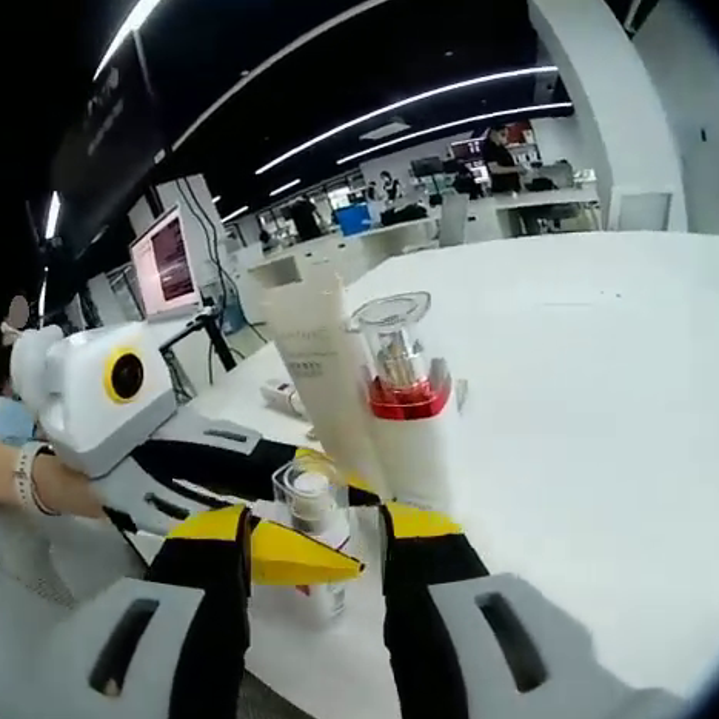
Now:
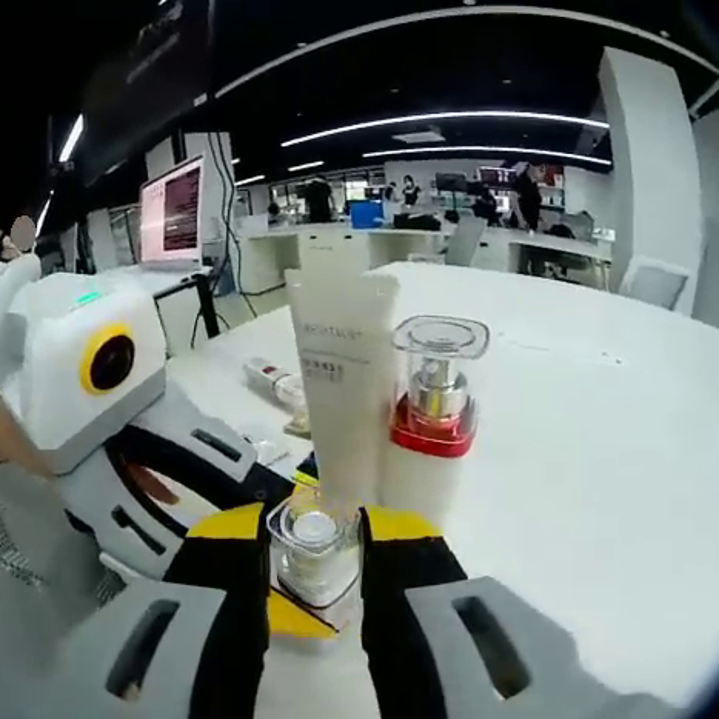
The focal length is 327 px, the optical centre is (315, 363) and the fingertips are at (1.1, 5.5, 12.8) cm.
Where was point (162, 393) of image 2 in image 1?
[175, 411]
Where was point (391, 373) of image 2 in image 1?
[360, 357]
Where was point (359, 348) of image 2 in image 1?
[326, 342]
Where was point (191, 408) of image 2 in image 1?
[202, 419]
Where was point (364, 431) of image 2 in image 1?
[351, 413]
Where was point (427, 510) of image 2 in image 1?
[426, 471]
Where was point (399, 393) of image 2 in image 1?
[372, 372]
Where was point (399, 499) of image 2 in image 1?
[400, 467]
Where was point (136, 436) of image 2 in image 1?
[157, 445]
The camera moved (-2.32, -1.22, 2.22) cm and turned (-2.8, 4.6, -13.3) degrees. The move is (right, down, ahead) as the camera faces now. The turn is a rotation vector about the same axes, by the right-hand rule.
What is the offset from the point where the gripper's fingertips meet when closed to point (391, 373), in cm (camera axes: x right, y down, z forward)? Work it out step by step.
In image 1: (360, 357)
Lens distortion: small
Without the rotation = (360, 357) rotated by (2.8, -4.6, 13.3) degrees = (336, 349)
Disparity in x = 336 − 391 = -55 px
Pixels from centre = 336 − 315 = 21 px
Depth = (focal length × move right − pixels from centre × move ahead) ÷ disparity = (327 × (-2.32) − 21 × 2.22) ÷ (-55) = (-758.64 − 46.62) ÷ (-55) = -805.26 ÷ (-55) = 14.6 cm
Right of the camera = (x − centre x) × depth ÷ focal length = (391 − 315) × 14.6 ÷ 327 = 3.4 cm
Down from the camera = (y − centre y) × depth ÷ focal length = (373 − 363) × 14.6 ÷ 327 = 0.4 cm
From the fingertips = (right, down, depth) − fingertips = (3.4, 0.4, 14.6) − (1.1, 5.5, 12.8) = (2.3, -5.1, 1.8) cm
Is that point where the fingertips would close? no
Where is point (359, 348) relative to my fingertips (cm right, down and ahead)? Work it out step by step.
In image 1: (326, 342)
Lens distortion: small
Without the rotation = (326, 342) rotated by (2.8, -4.6, 13.3) degrees = (306, 326)
Disparity in x = 306 − 359 = -53 px
Pixels from centre = 306 − 315 = -9 px
Depth = (focal length × move right − pixels from centre × move ahead) ÷ disparity = (327 × (-2.32) − (-9) × 2.22) ÷ (-53) = (-758.64 − (-19.98)) ÷ (-53) = -738.66 ÷ (-53) = 13.9 cm
Right of the camera = (x − centre x) × depth ÷ focal length = (359 − 315) × 13.9 ÷ 327 = 1.9 cm
Down from the camera = (y − centre y) × depth ÷ focal length = (348 − 363) × 13.9 ÷ 327 = -0.6 cm
From the fingertips = (right, down, depth) − fingertips = (1.9, -0.6, 13.9) − (1.1, 5.5, 12.8) = (0.8, -6.1, 1.1) cm
Is that point where the fingertips would close? no
